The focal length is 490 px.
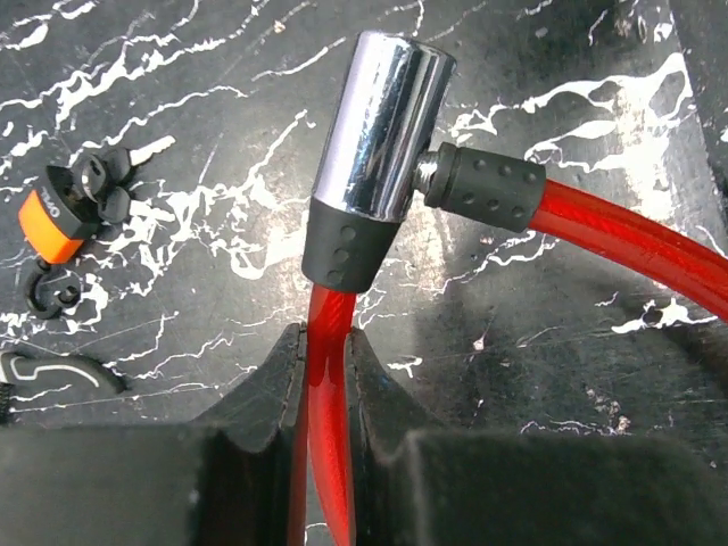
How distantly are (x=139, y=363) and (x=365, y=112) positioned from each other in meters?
0.235

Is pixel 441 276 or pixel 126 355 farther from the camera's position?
pixel 126 355

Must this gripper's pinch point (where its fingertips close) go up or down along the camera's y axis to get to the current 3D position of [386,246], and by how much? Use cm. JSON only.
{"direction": "up", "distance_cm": 2.6}

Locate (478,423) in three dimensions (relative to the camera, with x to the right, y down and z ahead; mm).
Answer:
(50, 66, 217)

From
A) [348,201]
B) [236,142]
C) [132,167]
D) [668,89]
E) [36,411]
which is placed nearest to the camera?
[348,201]

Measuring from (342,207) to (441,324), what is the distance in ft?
0.403

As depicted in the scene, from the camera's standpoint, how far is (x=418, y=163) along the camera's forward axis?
0.375ft

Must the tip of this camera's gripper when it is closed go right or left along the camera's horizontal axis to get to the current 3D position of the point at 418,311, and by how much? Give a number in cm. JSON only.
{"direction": "right", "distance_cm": 3.6}

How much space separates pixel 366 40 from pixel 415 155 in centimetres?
2.6

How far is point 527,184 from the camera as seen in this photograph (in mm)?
115

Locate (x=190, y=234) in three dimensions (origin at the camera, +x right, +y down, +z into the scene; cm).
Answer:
(-9.7, -2.1, 26.9)

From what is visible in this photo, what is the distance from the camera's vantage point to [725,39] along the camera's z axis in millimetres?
195

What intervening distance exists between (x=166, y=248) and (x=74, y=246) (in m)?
0.065

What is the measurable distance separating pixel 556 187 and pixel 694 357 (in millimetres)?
118

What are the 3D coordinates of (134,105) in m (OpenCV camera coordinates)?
(-0.136, -0.099, 0.283)

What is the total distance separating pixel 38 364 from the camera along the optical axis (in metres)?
0.295

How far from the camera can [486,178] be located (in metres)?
0.115

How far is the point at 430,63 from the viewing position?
0.339 ft

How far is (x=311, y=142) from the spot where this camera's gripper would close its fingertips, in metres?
0.129

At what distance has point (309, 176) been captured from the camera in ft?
0.803

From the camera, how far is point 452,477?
3.2cm

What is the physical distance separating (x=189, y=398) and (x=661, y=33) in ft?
0.909

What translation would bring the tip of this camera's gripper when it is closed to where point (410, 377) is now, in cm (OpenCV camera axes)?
(3.2, 2.9, 7.8)

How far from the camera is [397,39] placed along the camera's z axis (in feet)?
0.331

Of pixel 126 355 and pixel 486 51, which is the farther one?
pixel 126 355

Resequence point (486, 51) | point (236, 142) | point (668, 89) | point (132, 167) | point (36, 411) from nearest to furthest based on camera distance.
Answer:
point (668, 89)
point (486, 51)
point (236, 142)
point (132, 167)
point (36, 411)

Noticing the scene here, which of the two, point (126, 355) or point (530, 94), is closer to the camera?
point (530, 94)
